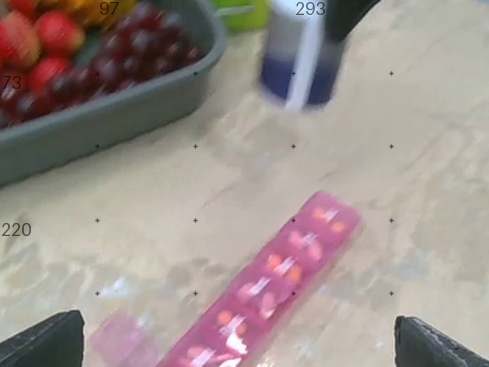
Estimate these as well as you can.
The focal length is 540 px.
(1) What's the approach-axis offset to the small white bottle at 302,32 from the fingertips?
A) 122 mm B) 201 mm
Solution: B) 201 mm
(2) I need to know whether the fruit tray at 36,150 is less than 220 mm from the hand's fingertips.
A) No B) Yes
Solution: A) No
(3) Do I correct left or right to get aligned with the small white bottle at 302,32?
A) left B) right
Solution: B) right
